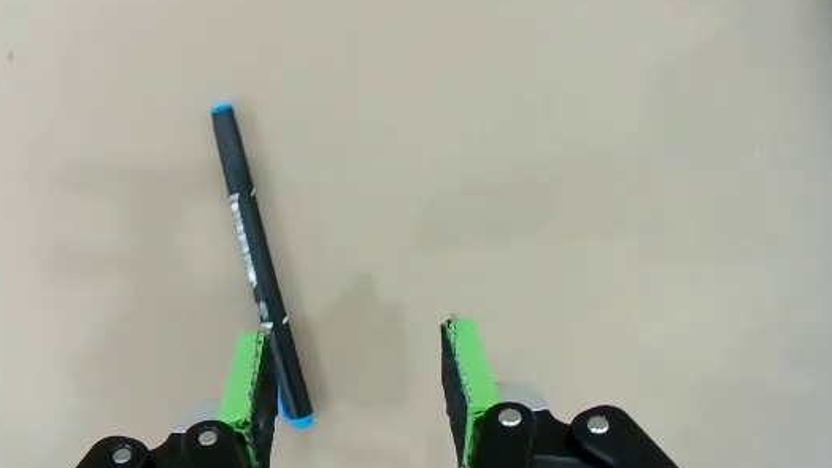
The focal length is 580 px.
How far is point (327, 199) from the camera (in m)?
0.228
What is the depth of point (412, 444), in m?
0.237
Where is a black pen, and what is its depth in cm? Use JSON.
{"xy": [296, 405], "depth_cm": 22.5}
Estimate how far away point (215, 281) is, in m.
0.229
